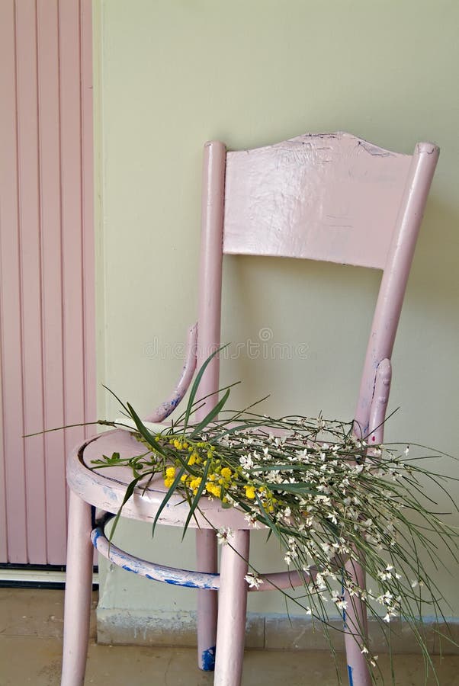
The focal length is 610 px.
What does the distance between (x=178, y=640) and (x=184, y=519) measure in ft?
2.40

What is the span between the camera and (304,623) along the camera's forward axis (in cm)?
126

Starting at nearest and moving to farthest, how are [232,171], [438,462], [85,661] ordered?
[85,661]
[232,171]
[438,462]

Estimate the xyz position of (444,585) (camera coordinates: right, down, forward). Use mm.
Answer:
(444, 502, 1252)

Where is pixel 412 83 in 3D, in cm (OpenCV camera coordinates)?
(33, -48, 111)

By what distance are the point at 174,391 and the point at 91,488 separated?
0.98 feet

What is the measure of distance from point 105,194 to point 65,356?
1.42 ft

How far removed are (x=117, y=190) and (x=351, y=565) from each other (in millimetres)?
780

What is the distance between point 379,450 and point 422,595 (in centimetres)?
65

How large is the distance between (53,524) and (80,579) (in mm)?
714

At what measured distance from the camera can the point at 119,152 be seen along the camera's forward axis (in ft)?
3.76

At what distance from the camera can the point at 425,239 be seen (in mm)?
1154

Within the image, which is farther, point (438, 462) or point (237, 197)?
point (438, 462)

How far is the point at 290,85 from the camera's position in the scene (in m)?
1.12

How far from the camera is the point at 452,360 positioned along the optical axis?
120cm

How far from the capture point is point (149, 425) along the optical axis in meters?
0.85

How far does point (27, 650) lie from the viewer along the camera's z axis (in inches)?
48.9

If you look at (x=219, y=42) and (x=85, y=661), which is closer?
(x=85, y=661)

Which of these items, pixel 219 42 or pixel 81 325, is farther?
pixel 81 325

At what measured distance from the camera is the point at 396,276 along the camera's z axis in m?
0.93

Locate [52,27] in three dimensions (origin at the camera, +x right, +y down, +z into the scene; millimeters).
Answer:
(-384, -685, 1312)

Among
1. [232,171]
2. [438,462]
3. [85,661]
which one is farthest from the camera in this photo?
[438,462]

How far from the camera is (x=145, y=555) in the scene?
1252 mm
